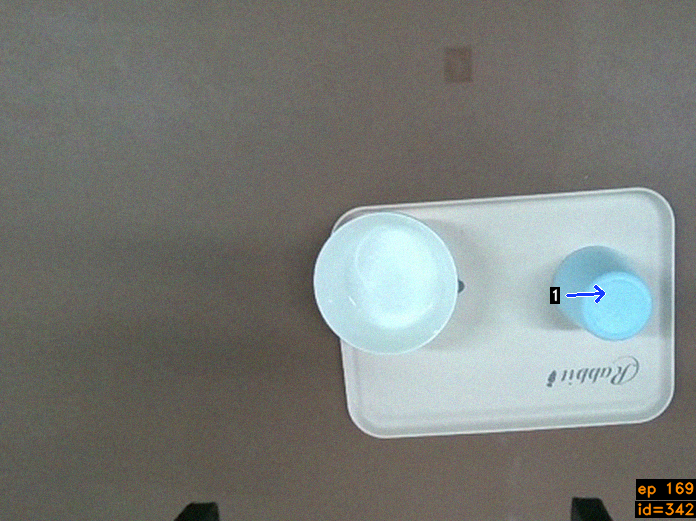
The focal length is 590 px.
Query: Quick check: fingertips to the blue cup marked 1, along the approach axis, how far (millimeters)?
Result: 292
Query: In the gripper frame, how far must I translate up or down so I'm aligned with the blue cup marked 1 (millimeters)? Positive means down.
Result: -32
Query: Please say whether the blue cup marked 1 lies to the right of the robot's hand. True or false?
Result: True.
